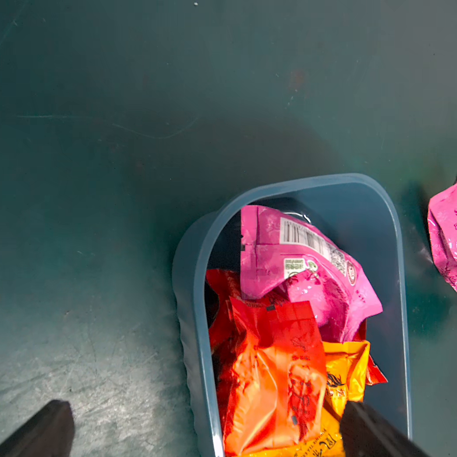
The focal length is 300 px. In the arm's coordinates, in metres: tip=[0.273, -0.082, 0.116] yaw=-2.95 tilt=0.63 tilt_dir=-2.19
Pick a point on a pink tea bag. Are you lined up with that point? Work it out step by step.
Pink tea bag: pixel (453, 209)
Spot straight below the gripper: (132, 331)
Offset right in the image ≈ 0.338 m
Offset up in the image ≈ 0.084 m
Image right, in the arm's axes = (cos(yaw), sin(yaw)) = (cos(-2.95), sin(-2.95)) = (-0.982, -0.190)
Image up, in the arm's axes = (-sin(yaw), cos(yaw)) = (0.190, -0.982)
Move = offset right × image right + offset up × image up = 0.338 × (-0.982, -0.190) + 0.084 × (0.190, -0.982) = (-0.316, -0.147) m
New position = tip + move = (0.273, -0.082) + (-0.316, -0.147) = (-0.043, -0.229) m
Length of the move = √((-0.316)² + (-0.147)²) = 0.349 m
Lined up (within 0.02 m)? 0.349 ≥ 0.02, so no
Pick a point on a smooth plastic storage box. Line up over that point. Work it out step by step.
Smooth plastic storage box: pixel (348, 205)
Spot straight below the gripper: (132, 331)
Offset right in the image ≈ 0.144 m
Offset up in the image ≈ 0.077 m
Image right, in the arm's axes = (cos(yaw), sin(yaw)) = (cos(-2.95), sin(-2.95)) = (-0.982, -0.190)
Image up, in the arm's axes = (-sin(yaw), cos(yaw)) = (0.190, -0.982)
Move = offset right × image right + offset up × image up = 0.144 × (-0.982, -0.190) + 0.077 × (0.190, -0.982) = (-0.127, -0.103) m
New position = tip + move = (0.273, -0.082) + (-0.127, -0.103) = (0.146, -0.185) m
Length of the move = √((-0.127)² + (-0.103)²) = 0.164 m
Lined up before the move (within 0.02 m)? 0.164 ≥ 0.02, so no
